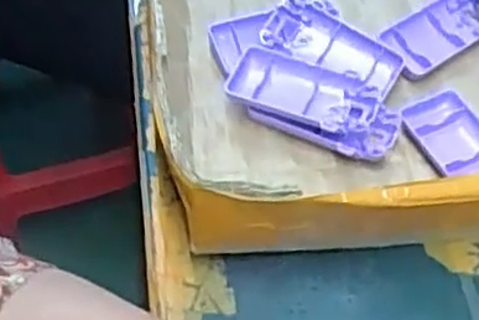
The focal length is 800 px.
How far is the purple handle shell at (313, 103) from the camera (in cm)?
51.6
